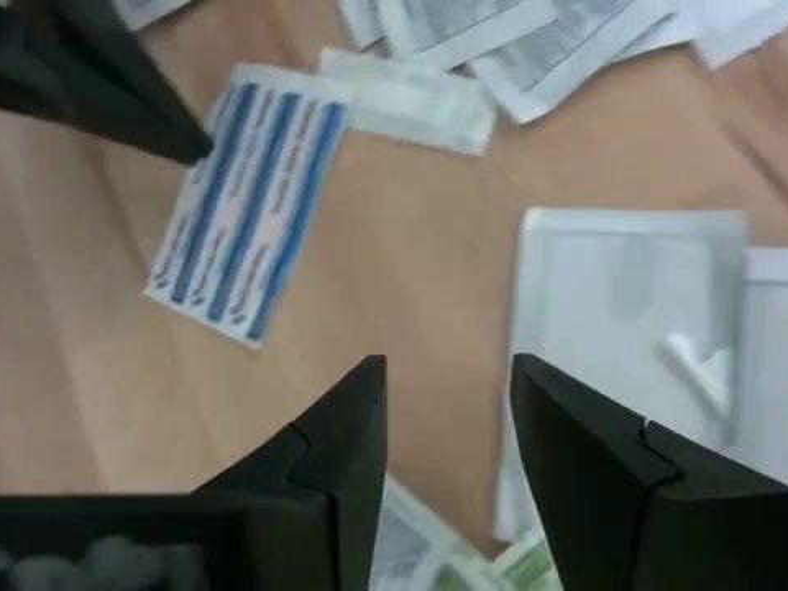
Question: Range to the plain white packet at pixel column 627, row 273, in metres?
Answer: Its depth is about 0.137 metres.

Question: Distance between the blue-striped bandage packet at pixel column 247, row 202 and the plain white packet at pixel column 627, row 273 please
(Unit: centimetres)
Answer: Somewhere around 12.0 centimetres.

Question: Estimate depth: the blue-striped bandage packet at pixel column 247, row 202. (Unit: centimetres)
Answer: Roughly 17.8 centimetres from the viewpoint.

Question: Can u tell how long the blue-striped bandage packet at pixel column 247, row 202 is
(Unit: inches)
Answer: Roughly 3.5 inches.

